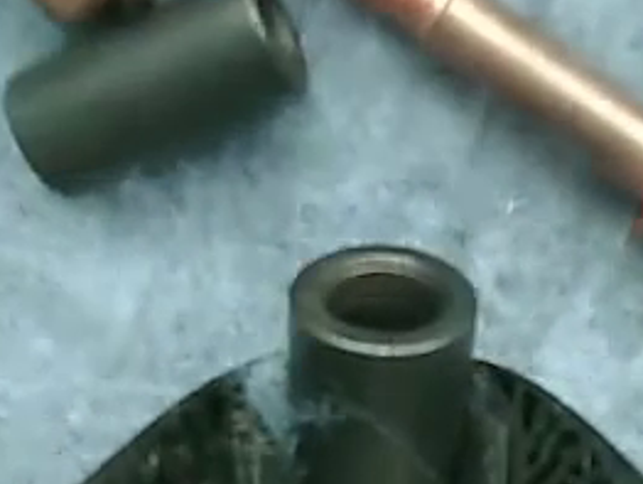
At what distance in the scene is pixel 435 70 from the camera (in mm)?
143

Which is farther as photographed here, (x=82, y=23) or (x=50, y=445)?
(x=50, y=445)

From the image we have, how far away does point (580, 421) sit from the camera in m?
0.114

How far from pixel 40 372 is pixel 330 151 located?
5.4 cm

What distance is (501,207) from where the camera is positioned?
0.148m

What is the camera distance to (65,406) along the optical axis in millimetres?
166

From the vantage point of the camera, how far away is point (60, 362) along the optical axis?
164 millimetres

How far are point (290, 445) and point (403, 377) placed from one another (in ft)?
0.048

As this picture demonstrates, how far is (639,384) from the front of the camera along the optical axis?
0.501 feet

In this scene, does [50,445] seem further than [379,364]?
Yes

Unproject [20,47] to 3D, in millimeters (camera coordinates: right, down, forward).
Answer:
(-39, -26, 150)

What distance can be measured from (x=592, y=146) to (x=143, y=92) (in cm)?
5.5

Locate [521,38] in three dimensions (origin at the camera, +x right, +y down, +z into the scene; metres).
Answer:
(0.024, -0.025, 0.132)

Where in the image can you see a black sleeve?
[384, 325]

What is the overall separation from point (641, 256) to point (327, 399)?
0.191 feet

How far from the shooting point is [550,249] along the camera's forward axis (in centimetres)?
14.8

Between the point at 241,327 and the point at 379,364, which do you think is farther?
the point at 241,327

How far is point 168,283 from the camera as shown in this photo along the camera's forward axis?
158 millimetres
